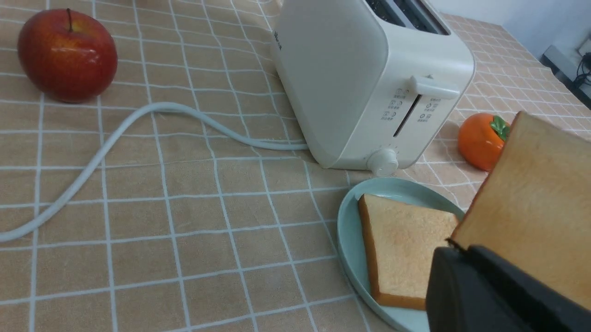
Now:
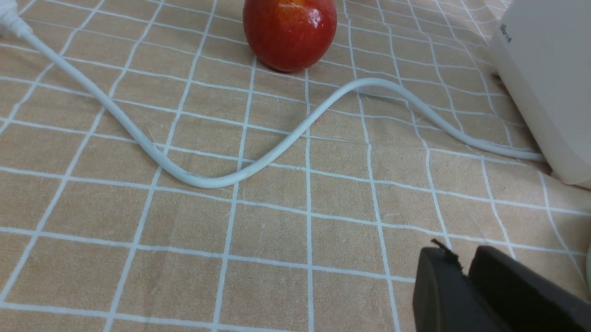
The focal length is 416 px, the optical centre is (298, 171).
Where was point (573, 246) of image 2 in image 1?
[326, 215]
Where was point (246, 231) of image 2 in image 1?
[49, 272]
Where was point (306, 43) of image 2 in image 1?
[89, 81]
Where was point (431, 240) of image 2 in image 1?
[217, 238]
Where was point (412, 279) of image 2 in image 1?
[200, 275]
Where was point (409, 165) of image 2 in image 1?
[201, 175]
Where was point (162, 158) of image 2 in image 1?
out of view
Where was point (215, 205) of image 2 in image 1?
[17, 256]
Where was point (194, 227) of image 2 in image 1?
out of view
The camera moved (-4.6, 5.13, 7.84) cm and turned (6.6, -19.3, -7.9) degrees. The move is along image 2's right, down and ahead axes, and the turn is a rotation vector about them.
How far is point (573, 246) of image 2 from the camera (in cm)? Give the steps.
Same point in image 1: (326, 215)
Lens distortion: small
With the camera's turn undone = (326, 215) rotated by (-6.6, 19.3, 7.9) degrees = (467, 285)
Disparity in x = 467 - 573 = -106 px
Pixels from centre = 467 - 298 = 169 px
Depth = (focal length × move right - pixels from centre × move ahead) / disparity = (416 × (-4.6) - 169 × 7.84) / (-106) = (-1913.6 - 1324.96) / (-106) = -3238.56 / (-106) = 30.6 cm
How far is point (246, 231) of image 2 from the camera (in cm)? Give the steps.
Same point in image 1: (49, 272)
Lens distortion: small
With the camera's turn undone = (49, 272) rotated by (-6.6, 19.3, 7.9) degrees = (195, 285)
Disparity in y = 285 - 231 = 54 px
Pixels from centre = 285 - 171 = 114 px
Depth = (focal length × move down - pixels from centre × move ahead) / disparity = (416 × 5.13 - 114 × 7.84) / 54 = (2134.08 - 893.76) / 54 = 1240.32 / 54 = 23.0 cm
